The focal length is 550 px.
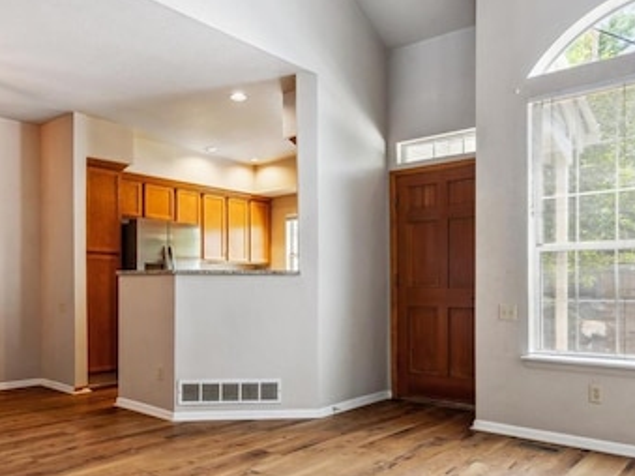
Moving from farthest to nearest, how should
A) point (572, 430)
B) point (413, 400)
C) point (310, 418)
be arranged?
point (413, 400) → point (310, 418) → point (572, 430)

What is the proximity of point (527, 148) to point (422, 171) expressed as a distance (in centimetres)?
133

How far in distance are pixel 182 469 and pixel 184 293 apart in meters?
1.62

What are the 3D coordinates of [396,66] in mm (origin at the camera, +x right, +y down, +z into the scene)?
(745, -1622, 5605)

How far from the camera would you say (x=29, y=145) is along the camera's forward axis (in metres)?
6.03

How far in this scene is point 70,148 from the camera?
18.7ft

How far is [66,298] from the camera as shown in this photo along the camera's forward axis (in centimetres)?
562

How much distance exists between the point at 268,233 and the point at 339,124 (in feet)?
12.6

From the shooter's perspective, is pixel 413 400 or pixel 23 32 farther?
pixel 413 400

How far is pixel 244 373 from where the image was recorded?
4418 millimetres

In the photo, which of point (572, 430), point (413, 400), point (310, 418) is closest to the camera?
point (572, 430)

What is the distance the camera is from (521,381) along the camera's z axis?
3903 millimetres

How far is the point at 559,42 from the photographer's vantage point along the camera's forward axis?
4.01 meters

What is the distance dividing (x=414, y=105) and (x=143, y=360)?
3.40 m

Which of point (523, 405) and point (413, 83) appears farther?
point (413, 83)

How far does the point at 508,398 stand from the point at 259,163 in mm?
5372

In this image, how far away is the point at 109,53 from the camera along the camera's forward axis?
13.7 feet

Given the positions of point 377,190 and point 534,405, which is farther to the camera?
point 377,190

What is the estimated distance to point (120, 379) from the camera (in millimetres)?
4861

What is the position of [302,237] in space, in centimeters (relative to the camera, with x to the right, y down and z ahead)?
(-13, 1, 459)

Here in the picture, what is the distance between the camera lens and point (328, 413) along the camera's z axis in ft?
14.7

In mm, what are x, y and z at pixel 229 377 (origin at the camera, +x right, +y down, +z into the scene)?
(-723, 1146, 4398)

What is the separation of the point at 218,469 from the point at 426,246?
295 centimetres
